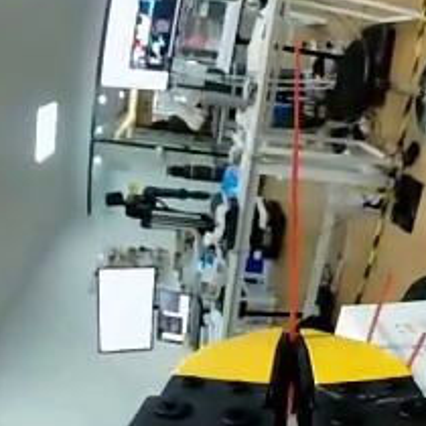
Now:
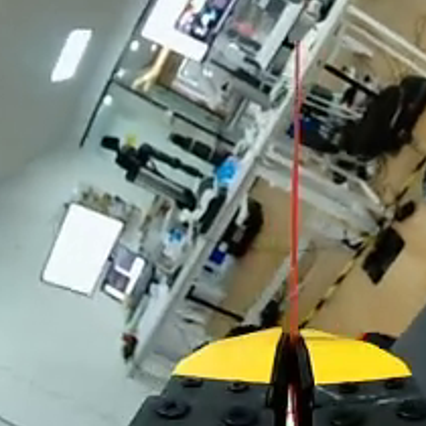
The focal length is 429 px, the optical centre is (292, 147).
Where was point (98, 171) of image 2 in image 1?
[114, 230]
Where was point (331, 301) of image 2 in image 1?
[375, 264]
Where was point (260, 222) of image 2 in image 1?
[283, 217]
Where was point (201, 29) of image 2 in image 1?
[156, 58]
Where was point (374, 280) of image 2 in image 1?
[407, 230]
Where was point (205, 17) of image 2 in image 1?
[155, 46]
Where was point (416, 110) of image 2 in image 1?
[385, 56]
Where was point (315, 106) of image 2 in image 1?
[289, 89]
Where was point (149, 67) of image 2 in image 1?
[124, 114]
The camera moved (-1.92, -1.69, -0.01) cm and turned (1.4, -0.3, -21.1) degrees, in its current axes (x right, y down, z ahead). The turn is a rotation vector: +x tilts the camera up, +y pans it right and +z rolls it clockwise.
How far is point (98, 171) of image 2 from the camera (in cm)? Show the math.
In image 1: (114, 230)
Lens distortion: too large to triangulate
Depth by eye ≈ 555.4 cm
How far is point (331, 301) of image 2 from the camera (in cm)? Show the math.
In image 1: (375, 264)
Lens distortion: too large to triangulate
Depth by eye ≈ 212.3 cm
